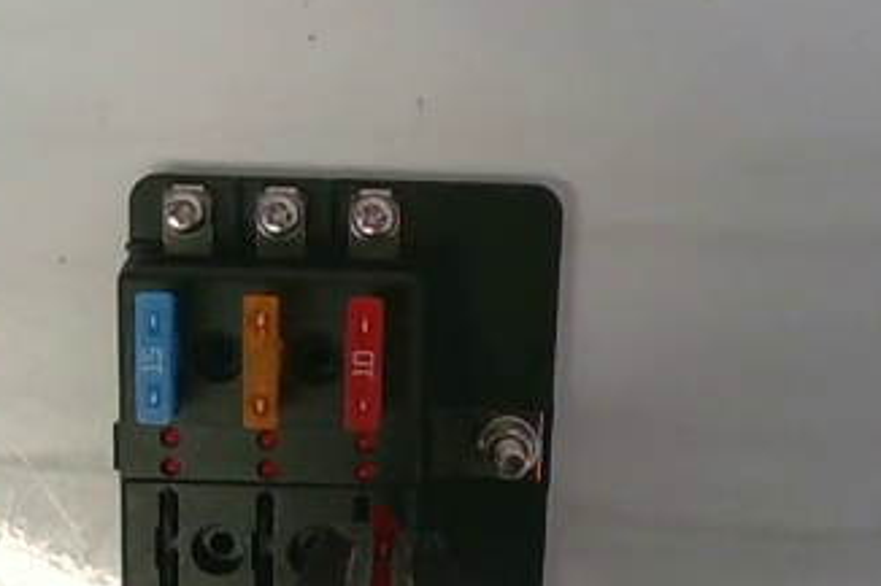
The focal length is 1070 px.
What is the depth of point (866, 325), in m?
0.179
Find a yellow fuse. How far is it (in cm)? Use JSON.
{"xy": [260, 309], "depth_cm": 15.7}
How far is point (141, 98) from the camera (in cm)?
17.5
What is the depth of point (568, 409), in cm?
18.2
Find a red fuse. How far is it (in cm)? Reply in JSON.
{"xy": [368, 309], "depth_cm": 15.9}
